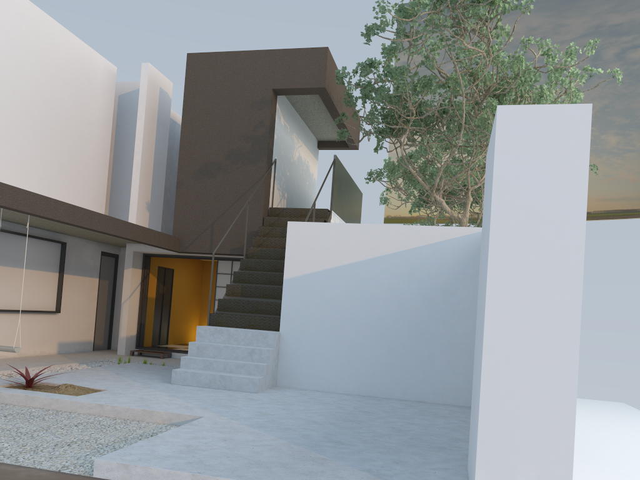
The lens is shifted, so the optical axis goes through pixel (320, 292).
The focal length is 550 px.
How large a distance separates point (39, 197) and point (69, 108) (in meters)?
4.06

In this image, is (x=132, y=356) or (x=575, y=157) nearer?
(x=575, y=157)

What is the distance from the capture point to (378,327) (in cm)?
717

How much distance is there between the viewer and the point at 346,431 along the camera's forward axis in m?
4.88

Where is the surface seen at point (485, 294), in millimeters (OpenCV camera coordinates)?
(909, 14, 3024)

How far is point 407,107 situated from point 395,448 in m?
7.13

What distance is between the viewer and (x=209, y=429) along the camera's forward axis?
180 inches

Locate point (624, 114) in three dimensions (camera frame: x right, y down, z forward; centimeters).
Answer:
(992, -579, 1801)

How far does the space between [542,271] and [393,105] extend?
6.21 m

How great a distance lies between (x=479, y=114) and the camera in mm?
8668

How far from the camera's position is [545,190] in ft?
9.76

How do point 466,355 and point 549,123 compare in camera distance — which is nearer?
point 549,123

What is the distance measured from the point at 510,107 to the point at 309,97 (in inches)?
324

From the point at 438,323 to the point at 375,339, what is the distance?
832 mm

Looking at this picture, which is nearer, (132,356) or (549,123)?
(549,123)

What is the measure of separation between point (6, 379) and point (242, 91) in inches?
251

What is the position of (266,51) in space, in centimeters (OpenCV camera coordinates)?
(-97, -438, 1004)

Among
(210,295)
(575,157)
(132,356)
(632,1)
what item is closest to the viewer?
(575,157)

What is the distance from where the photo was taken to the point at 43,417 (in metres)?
5.10

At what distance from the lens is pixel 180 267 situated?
12704mm

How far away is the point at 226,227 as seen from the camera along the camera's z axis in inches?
395

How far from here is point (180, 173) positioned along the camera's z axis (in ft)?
33.8

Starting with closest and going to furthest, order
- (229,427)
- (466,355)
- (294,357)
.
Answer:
(229,427) → (466,355) → (294,357)
